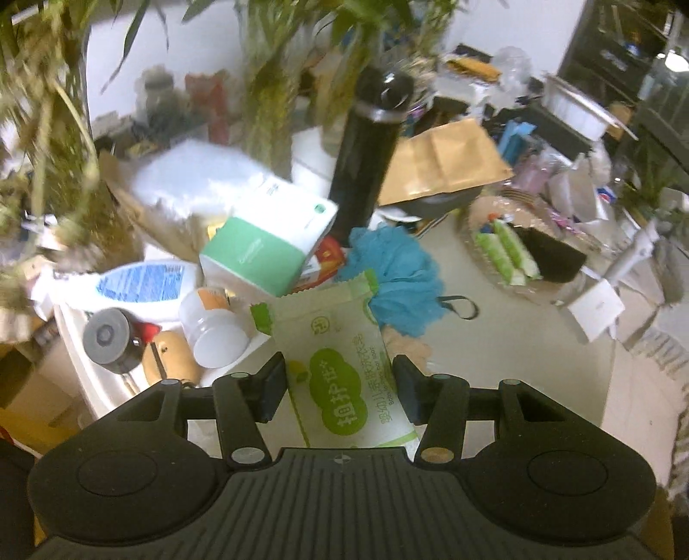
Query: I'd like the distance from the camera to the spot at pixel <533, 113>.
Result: 0.610 m
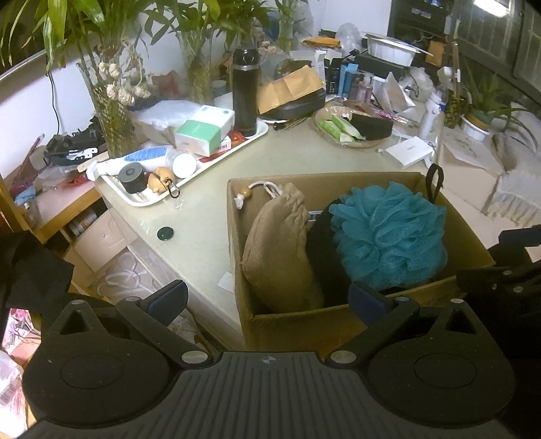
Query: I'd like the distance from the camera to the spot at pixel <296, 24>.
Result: 1.138 m
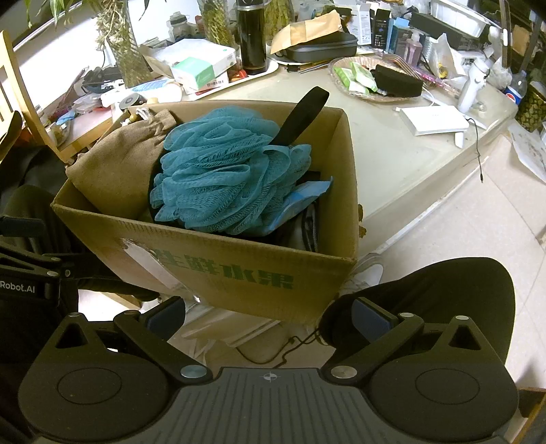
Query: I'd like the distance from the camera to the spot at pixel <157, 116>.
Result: 0.238 m
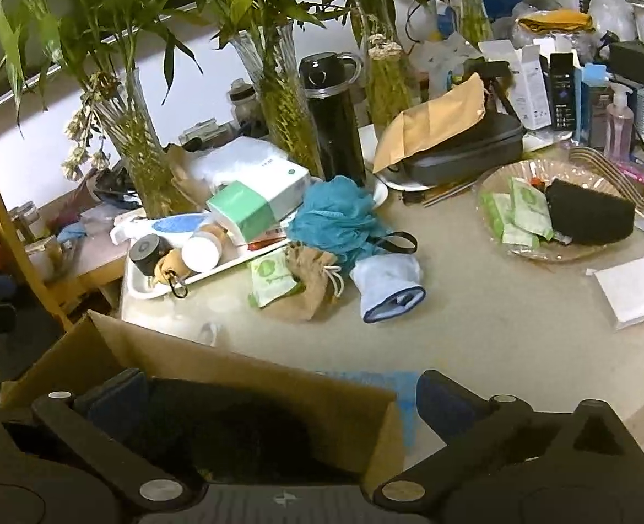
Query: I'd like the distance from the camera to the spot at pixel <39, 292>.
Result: 0.676 m
